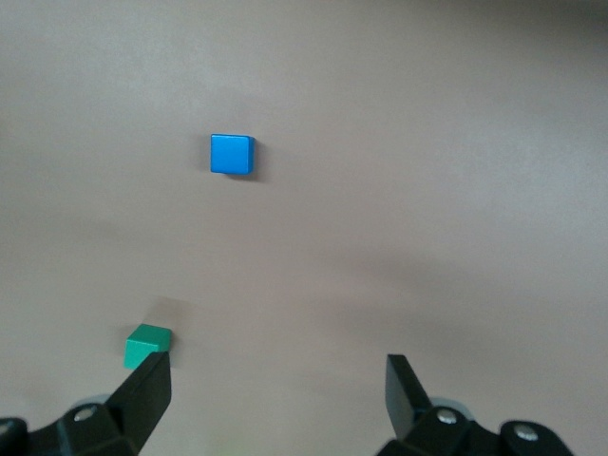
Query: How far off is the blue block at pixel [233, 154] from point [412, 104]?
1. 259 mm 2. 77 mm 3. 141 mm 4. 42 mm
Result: 1
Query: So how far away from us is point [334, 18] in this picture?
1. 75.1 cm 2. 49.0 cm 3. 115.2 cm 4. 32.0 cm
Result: 2
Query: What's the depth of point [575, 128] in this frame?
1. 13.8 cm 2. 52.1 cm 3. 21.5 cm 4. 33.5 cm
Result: 2
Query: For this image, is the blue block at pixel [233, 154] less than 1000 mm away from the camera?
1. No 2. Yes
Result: 2
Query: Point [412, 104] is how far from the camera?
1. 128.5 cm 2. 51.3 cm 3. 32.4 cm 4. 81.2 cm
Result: 2
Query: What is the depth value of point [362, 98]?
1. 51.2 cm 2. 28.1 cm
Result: 1
